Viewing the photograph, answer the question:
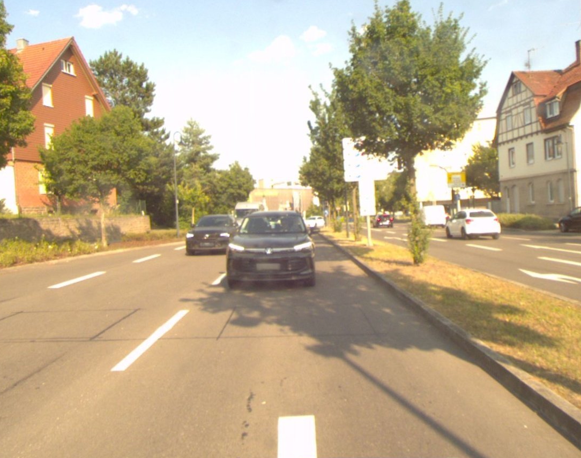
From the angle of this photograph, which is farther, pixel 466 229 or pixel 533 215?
pixel 533 215

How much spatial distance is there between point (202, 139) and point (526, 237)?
34.3 m

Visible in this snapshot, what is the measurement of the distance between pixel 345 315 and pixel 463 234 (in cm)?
1768

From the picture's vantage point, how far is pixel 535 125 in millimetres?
35562

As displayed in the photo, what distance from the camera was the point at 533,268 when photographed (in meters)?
12.9

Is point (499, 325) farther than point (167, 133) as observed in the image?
No

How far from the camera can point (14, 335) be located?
7.22 metres

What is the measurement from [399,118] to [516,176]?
33.0 metres

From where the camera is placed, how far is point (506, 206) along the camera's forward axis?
41.4 meters

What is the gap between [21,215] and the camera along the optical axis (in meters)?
28.6

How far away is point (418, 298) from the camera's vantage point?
845 centimetres

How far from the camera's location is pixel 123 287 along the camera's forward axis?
39.0 ft

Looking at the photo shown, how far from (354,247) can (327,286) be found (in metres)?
9.39

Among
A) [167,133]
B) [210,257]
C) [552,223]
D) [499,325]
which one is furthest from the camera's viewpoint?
[167,133]

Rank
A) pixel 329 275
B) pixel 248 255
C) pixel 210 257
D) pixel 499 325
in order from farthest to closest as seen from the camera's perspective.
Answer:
pixel 210 257, pixel 329 275, pixel 248 255, pixel 499 325

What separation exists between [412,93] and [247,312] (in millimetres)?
5636

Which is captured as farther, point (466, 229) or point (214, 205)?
point (214, 205)

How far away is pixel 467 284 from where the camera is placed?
9.79 meters

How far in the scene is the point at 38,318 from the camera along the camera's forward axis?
27.4 ft

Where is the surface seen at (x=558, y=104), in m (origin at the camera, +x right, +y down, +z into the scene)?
(18.34, -8.58, 33.30)

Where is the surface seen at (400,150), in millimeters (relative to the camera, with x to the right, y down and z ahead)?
(2387, -1720, 10548)

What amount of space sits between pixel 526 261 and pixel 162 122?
35081mm

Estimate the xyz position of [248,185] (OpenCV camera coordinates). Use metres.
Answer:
(-4.07, -4.31, 47.78)
